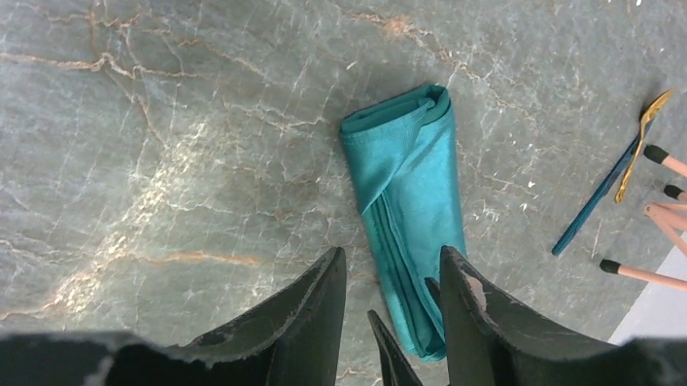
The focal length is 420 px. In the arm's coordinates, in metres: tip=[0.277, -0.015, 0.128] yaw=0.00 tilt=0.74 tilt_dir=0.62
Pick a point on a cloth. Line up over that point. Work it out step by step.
Cloth: pixel (399, 132)
Spot straight below the gripper: (263, 155)
Gap right in the image: about 0.079 m
Gap up in the image: about 0.003 m
Image right, in the arm's axes = (cos(yaw), sin(yaw)) = (cos(0.00), sin(0.00)) = (1.000, 0.000)
Image up, in the arm's axes = (-sin(yaw), cos(yaw)) = (0.000, 1.000)
Move = gap right * image right + gap up * image up = 0.079 * (1.000, 0.000) + 0.003 * (0.000, 1.000) = (0.079, 0.003) m
Goal = tip + move = (0.277, -0.015) + (0.079, 0.003) = (0.356, -0.012) m
Distance to move = sqrt(0.079^2 + 0.003^2) = 0.079 m
Already lined up (within 0.02 m)? 0.079 >= 0.02, so no
